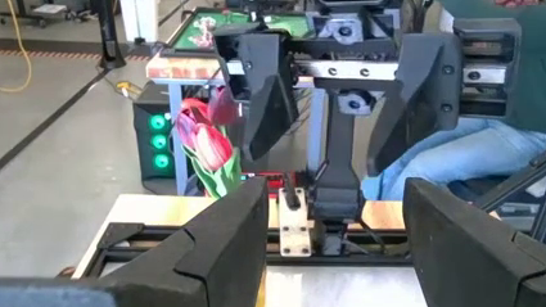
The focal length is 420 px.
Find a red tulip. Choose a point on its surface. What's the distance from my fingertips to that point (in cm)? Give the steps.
Where the fingertips would meet: at (342, 199), depth ≈ 11.0 cm
Red tulip: at (213, 147), depth ≈ 40.0 cm
Forward = object depth - fingertip depth = 40.0 - 11.0 = 29.0 cm
Right of the fingertips ≈ -9.6 cm
Down from the fingertips ≈ 0.0 cm
Total distance = √(forward² + right² + down²) = √(29.0² + (-9.6)² + 0.0²) = 30.5 cm
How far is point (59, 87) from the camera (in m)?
3.434
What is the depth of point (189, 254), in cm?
6.4
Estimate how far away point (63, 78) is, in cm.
360.3
